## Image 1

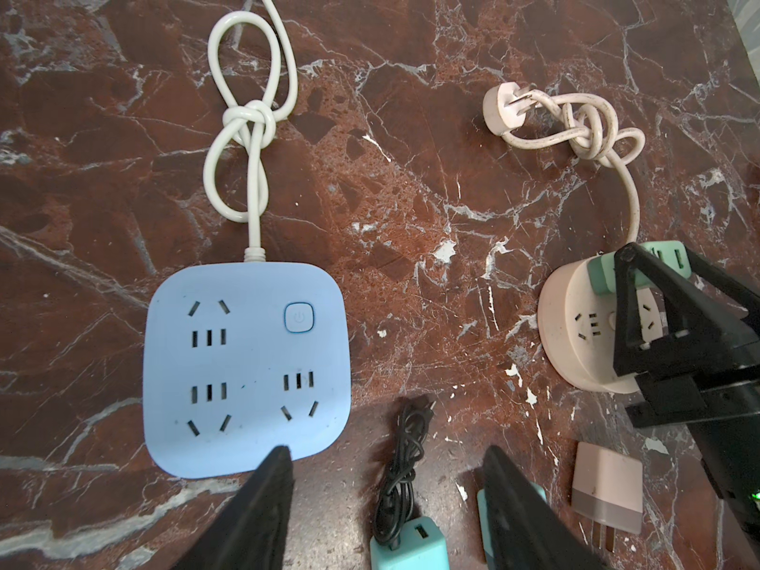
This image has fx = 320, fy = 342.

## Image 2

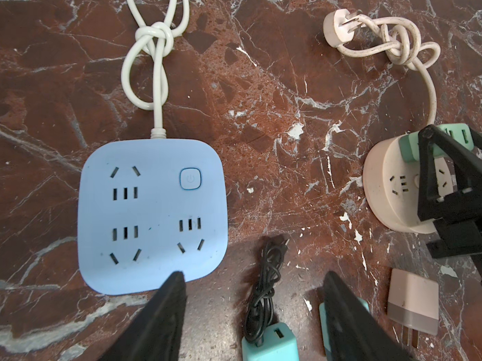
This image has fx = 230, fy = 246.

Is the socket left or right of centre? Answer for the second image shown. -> left
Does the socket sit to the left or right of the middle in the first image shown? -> left
